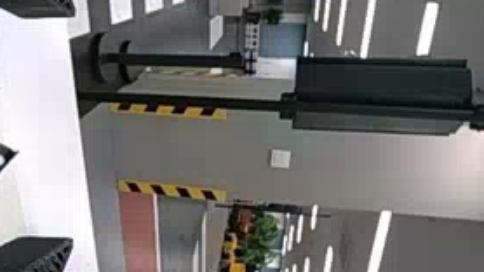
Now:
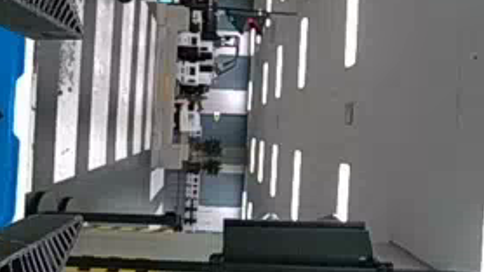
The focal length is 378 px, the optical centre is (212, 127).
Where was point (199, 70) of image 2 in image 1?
out of view
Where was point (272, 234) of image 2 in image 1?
[355, 72]
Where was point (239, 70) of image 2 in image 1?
out of view
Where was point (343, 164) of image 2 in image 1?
[431, 4]
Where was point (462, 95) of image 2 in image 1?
out of view
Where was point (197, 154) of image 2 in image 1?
[257, 2]
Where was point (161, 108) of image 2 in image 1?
out of view
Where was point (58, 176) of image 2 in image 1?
[115, 18]
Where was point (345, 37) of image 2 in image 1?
out of view
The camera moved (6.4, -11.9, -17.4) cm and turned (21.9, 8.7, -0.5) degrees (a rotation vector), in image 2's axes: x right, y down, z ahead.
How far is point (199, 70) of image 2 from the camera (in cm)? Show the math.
In image 1: out of view, so can't triangulate
Estimated depth ≈ 1036.3 cm
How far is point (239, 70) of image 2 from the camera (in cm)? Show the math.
In image 1: out of view, so can't triangulate
Estimated depth ≈ 1324.8 cm
